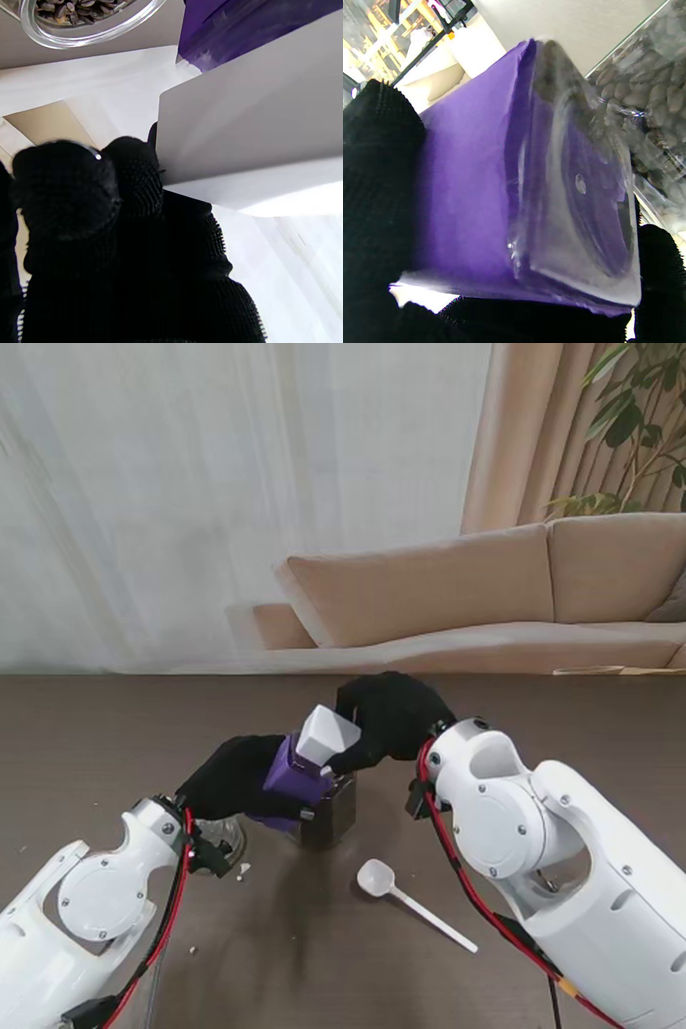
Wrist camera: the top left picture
Which is the more faraway one, the spot at (311,257) or the white lid at (279,126)?
[A] the spot at (311,257) [B] the white lid at (279,126)
Answer: [A]
Please give distance of the spot at (180,146) from the white lid at (279,126). Round it.
Answer: 3 cm.
Could you tell me how far apart the spot at (342,219) and the spot at (250,91) really are?
[A] 207 cm [B] 119 cm [C] 69 cm
Answer: [C]
Check whether the distance from the camera to the spot at (78,37) exceeds 40 cm.
[A] Yes [B] No
Answer: [B]
Check if the spot at (342,219) is closer to camera than the spot at (250,91).
[A] No [B] Yes
Answer: [A]
The spot at (222,126) is how far from the camera?
[A] 7 cm [B] 9 cm
Answer: [B]
Hey, which is nearer the camera, the spot at (180,146) or the spot at (334,136)?
[A] the spot at (334,136) [B] the spot at (180,146)
Answer: [A]
